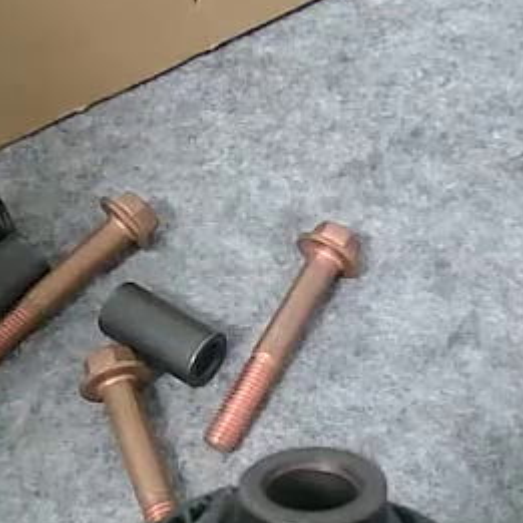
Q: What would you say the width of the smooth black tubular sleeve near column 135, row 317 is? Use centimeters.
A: 1.7 cm
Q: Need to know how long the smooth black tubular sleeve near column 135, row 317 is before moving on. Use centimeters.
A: 3.7 cm
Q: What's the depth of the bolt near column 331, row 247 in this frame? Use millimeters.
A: 268 mm
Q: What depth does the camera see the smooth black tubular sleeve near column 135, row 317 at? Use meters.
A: 0.260 m
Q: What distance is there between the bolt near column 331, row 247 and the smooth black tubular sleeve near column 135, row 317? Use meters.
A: 0.061 m
